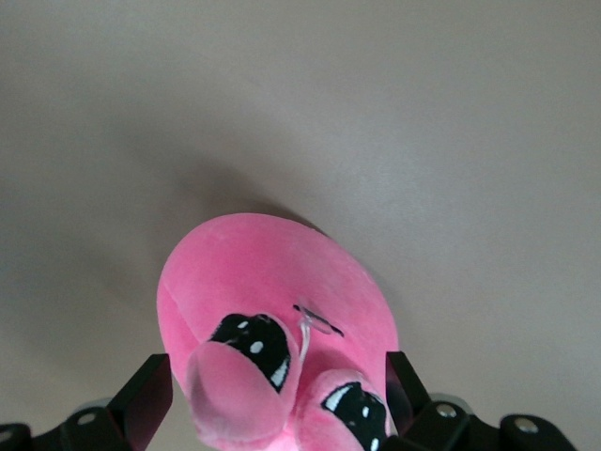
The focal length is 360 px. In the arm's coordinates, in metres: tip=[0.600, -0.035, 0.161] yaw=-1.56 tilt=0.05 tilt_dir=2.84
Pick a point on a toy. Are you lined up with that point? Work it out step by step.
Toy: at (278, 331)
Spot straight below the gripper: (278, 359)
Gap right in the image ≈ -0.001 m
Gap up in the image ≈ 0.010 m
Image right, in the arm's axes = (cos(yaw), sin(yaw)) = (cos(-1.56), sin(-1.56)) = (0.011, -1.000)
Image up, in the arm's axes = (-sin(yaw), cos(yaw)) = (1.000, 0.011)
Move = gap right × image right + gap up × image up = -0.001 × (0.011, -1.000) + 0.010 × (1.000, 0.011) = (0.010, 0.001) m
New position = tip + move = (0.600, -0.035) + (0.010, 0.001) = (0.610, -0.034) m
Distance to move = √(0.010² + 0.001²) = 0.010 m
Lined up (within 0.02 m)? 0.010 < 0.02, so yes
